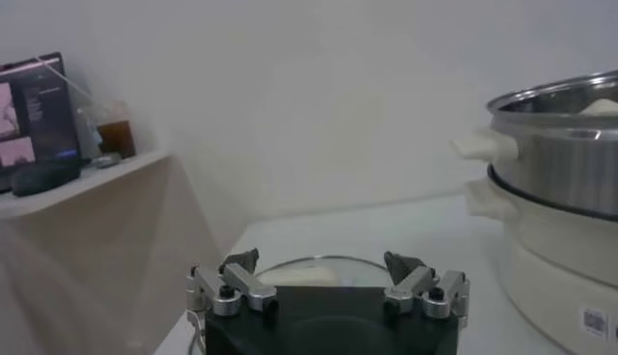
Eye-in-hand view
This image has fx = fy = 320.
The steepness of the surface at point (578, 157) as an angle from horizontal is 90°.
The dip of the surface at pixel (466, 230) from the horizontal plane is 0°.
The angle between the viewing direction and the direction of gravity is 73°.
